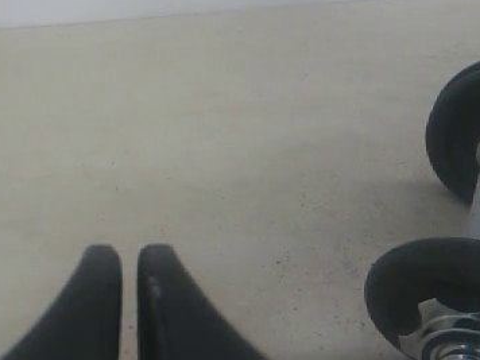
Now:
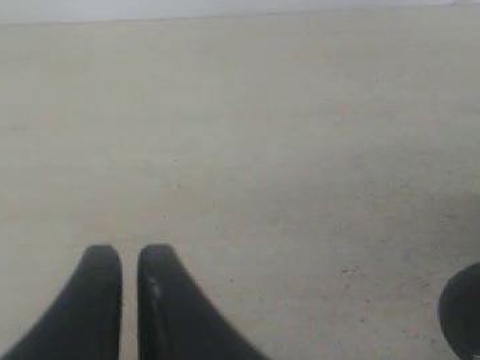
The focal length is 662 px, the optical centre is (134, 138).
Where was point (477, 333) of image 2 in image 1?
[401, 314]
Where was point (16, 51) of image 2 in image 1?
out of view
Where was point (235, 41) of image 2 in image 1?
[167, 40]
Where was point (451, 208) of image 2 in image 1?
[376, 195]
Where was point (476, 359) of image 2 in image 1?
[401, 339]
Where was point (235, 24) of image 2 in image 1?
[167, 24]
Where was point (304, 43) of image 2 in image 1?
[234, 41]
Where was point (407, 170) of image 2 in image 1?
[335, 160]
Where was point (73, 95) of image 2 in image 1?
[7, 101]
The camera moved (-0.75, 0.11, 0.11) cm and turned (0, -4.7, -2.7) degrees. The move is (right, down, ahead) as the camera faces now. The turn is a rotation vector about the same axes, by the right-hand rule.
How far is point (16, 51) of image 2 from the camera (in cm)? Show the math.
Same point in image 1: out of view, so can't triangulate
Depth: about 60.1 cm
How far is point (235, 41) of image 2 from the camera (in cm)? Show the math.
Same point in image 1: (167, 40)
Lens distortion: small
With the camera's turn undone = (167, 40) rotated by (0, 4.7, 2.7) degrees = (226, 42)
Disparity in x = 226 - 235 = -9 px, too small to triangulate
Depth: about 60.9 cm
